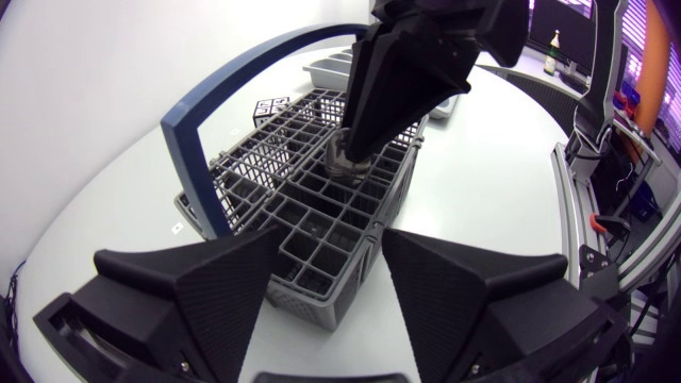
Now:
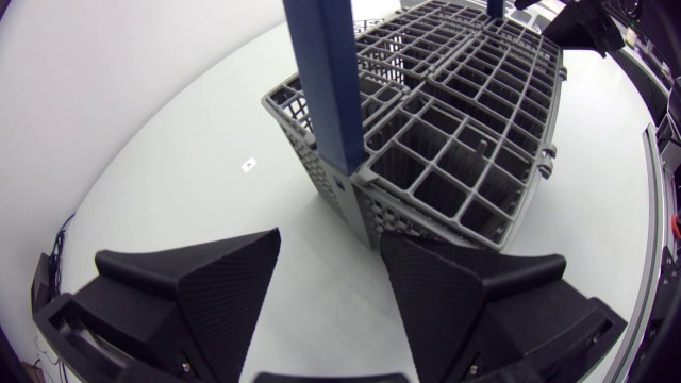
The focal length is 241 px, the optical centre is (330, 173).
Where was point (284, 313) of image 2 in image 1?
hidden
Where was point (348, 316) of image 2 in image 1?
[262, 342]
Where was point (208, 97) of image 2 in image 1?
[144, 163]
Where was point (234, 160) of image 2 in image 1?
[167, 222]
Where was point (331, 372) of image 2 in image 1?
out of view
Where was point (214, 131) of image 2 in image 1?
[150, 196]
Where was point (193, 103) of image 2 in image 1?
[131, 168]
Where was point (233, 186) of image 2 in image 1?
[167, 245]
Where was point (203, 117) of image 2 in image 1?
[140, 182]
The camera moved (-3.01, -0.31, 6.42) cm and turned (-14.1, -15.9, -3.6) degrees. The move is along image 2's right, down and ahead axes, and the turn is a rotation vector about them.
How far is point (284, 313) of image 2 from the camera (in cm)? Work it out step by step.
Match in image 1: hidden, so can't triangulate
Estimated depth: about 17.8 cm
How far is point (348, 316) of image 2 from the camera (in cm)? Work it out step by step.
Match in image 1: (262, 342)
Lens distortion: too large to triangulate
Estimated depth: about 16.7 cm
